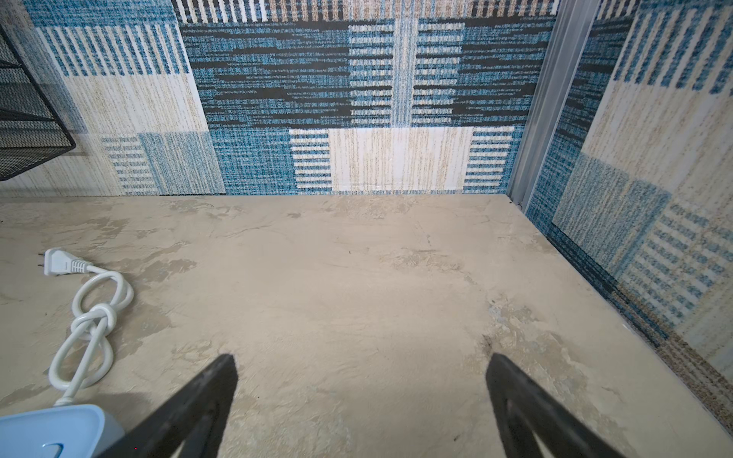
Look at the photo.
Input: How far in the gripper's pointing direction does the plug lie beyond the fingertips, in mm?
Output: About 193 mm
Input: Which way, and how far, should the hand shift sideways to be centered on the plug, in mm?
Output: Left: 348 mm
